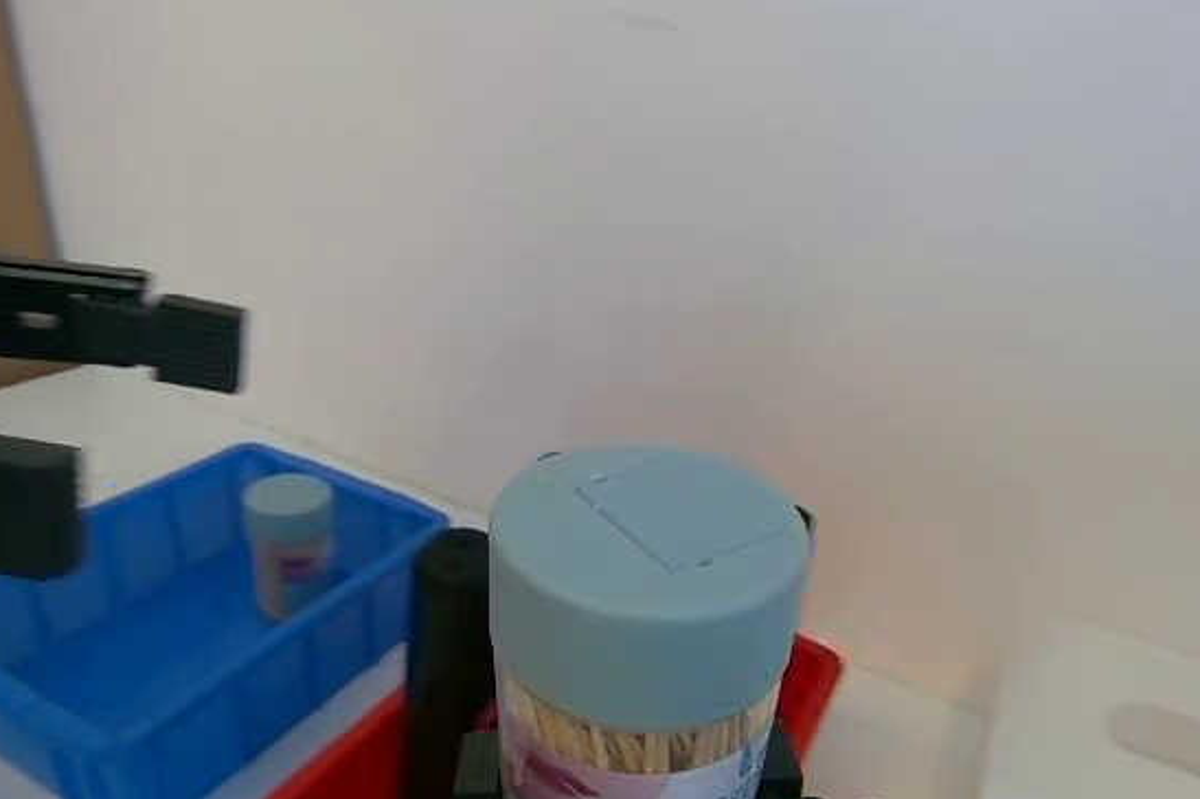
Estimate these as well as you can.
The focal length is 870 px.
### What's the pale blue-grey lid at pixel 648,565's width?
Probably around 43 mm.

